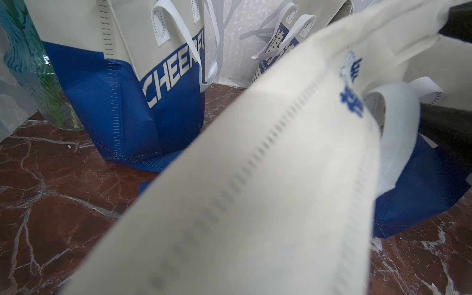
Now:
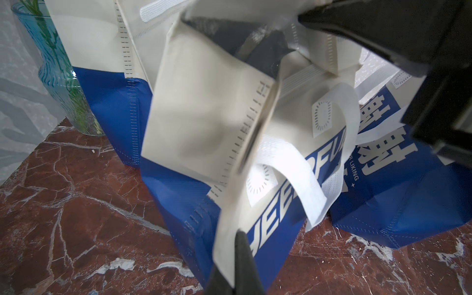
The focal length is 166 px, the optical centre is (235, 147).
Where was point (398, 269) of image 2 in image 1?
[388, 259]
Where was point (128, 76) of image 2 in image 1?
[108, 57]
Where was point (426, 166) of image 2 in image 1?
[414, 150]
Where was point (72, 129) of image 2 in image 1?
[45, 124]
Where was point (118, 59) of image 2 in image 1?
[97, 37]
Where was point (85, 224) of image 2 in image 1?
[58, 226]
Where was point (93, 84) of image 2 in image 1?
[67, 65]
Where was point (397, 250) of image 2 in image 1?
[386, 240]
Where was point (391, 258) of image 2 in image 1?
[380, 248]
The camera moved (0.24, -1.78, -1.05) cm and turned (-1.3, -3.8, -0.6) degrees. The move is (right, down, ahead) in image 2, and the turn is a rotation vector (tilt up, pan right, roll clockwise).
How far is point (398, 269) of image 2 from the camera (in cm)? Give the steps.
In image 1: (388, 259)
Lens distortion: small, but non-square pixels can throw off triangulation
Estimated depth ≈ 28.0 cm
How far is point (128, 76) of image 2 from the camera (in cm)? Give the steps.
In image 1: (108, 57)
Lens distortion: small, but non-square pixels can throw off triangulation
Estimated depth ≈ 19.2 cm
